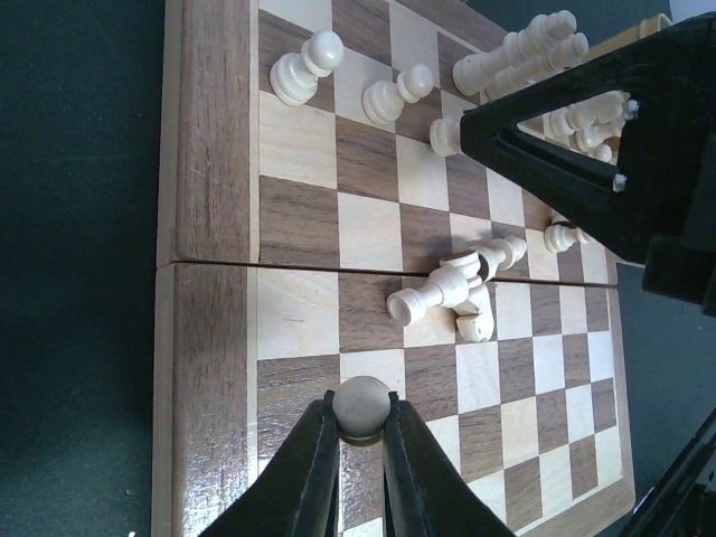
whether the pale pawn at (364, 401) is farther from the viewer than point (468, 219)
no
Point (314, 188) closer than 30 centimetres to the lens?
yes
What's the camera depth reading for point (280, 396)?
approx. 13.7 centimetres
